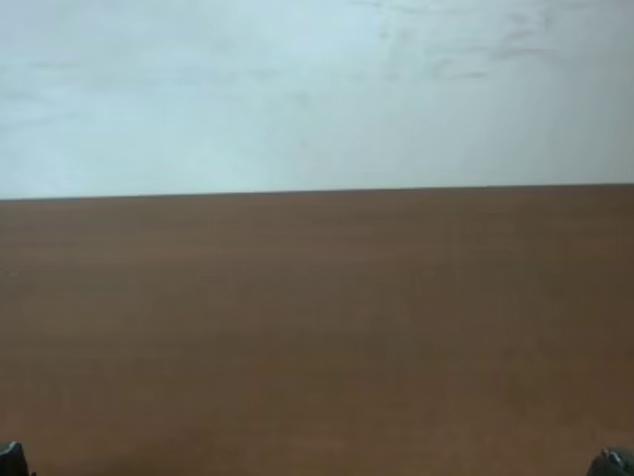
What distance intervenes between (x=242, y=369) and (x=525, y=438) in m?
0.174

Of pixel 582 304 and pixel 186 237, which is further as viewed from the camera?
pixel 186 237

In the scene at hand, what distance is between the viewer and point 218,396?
1.171 feet

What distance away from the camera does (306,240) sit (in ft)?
1.738

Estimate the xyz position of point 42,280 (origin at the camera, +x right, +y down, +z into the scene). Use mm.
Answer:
(-235, 37, 498)

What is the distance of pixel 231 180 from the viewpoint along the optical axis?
0.639 m

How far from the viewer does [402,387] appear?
1.163 feet

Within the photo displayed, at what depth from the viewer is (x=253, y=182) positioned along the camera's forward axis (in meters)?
0.637

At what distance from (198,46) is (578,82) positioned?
1.187 ft

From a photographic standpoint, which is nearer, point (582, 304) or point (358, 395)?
point (358, 395)

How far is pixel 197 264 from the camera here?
50.6cm

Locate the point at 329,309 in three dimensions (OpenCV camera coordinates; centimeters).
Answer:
(0.9, 5.3, 43.3)

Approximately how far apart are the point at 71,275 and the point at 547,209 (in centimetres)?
43.3

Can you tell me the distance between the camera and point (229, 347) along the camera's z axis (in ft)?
1.315

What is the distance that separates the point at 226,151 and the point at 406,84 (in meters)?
0.196

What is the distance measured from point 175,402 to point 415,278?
206 millimetres

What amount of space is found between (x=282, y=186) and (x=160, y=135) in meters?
0.139

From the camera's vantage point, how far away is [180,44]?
1.889ft

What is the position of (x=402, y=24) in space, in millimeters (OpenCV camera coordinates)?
(78, -196, 549)

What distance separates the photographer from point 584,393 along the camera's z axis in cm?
34.1

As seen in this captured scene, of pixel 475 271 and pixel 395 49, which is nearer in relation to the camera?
pixel 475 271

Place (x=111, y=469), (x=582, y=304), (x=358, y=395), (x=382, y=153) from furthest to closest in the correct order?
1. (x=382, y=153)
2. (x=582, y=304)
3. (x=358, y=395)
4. (x=111, y=469)

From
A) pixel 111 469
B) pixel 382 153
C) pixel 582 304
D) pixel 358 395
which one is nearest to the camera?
pixel 111 469
